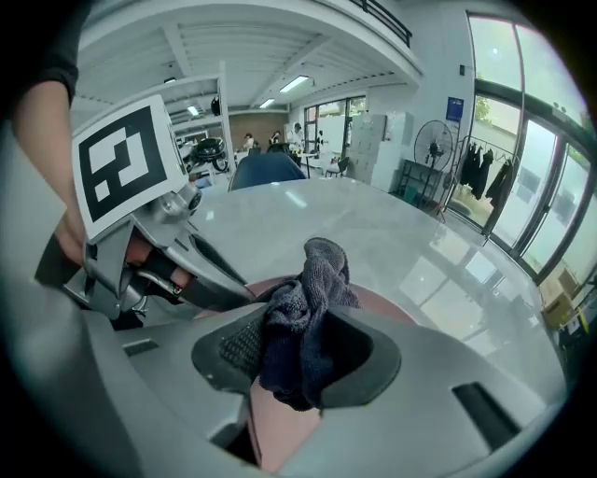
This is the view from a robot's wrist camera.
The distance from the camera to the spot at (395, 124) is 1.99 m.
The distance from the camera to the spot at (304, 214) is 0.34 m.
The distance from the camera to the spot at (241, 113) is 3.98 m.
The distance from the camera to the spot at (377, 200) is 0.42 m.
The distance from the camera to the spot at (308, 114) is 4.72 m.
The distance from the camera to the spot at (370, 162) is 2.75 m.
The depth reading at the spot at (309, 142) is 5.26 m.
